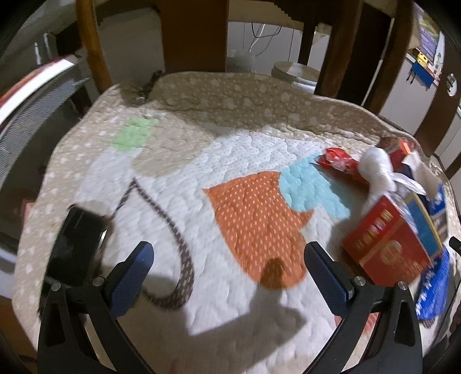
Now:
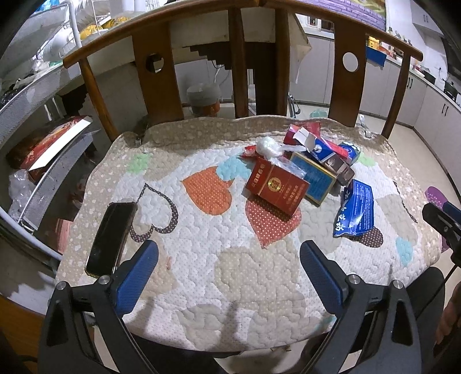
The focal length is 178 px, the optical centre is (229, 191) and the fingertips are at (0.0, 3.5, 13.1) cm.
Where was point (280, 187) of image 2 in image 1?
[395, 259]
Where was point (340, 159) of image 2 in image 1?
[445, 219]
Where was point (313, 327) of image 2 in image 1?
out of view
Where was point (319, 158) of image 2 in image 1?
[431, 212]
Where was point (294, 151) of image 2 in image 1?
[413, 192]
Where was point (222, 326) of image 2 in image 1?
out of view
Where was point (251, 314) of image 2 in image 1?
out of view
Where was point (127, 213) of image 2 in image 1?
[96, 237]
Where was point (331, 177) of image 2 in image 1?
[439, 246]
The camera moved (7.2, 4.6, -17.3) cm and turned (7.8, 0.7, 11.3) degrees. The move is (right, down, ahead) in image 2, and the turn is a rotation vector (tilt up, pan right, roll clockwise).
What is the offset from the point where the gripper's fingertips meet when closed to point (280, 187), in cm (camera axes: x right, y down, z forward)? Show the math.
In image 1: (395, 259)
Lens distortion: too large to triangulate
Depth ~ 25.6 cm
Right of the camera ~ 7.5 cm
Down from the camera ~ -0.6 cm
Offset = (right, down, depth) - fingertips = (7.5, -0.6, 25.6) - (0.0, 3.5, 13.1) = (7.5, -4.1, 12.5) cm
Between the fingers? no
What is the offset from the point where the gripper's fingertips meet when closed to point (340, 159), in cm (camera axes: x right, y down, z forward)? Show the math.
In image 1: (445, 219)
Lens distortion: too large to triangulate
Depth ~ 25.4 cm
Right of the camera ~ 18.7 cm
Down from the camera ~ -5.4 cm
Offset = (right, down, depth) - fingertips = (18.7, -5.4, 25.4) - (0.0, 3.5, 13.1) = (18.7, -8.9, 12.3) cm
Between the fingers? no
